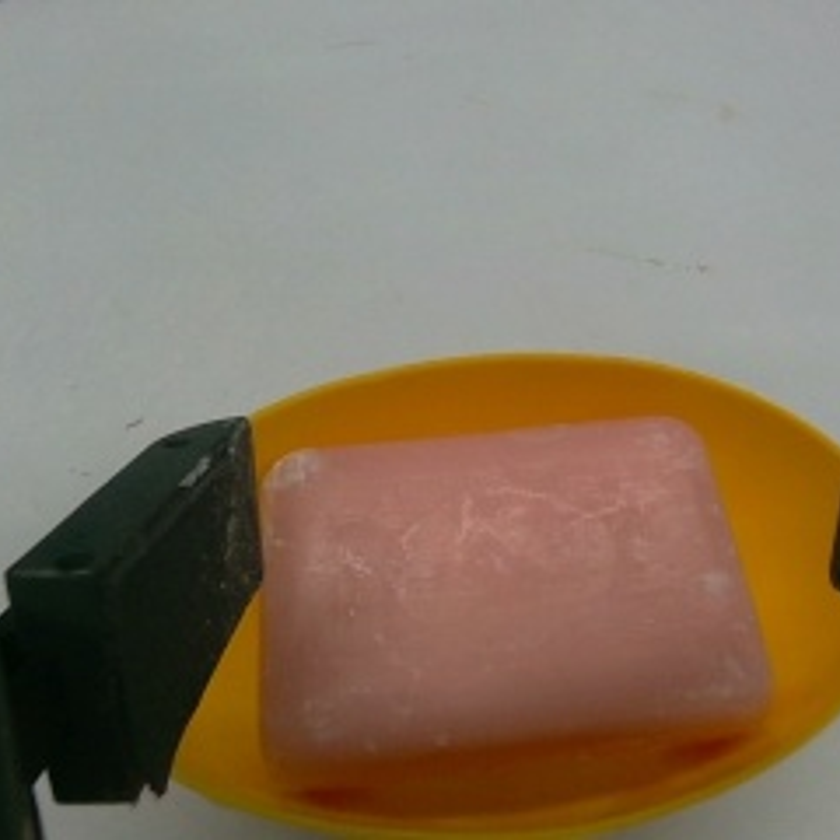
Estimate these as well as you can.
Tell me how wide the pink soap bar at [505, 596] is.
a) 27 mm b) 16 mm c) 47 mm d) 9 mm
c) 47 mm
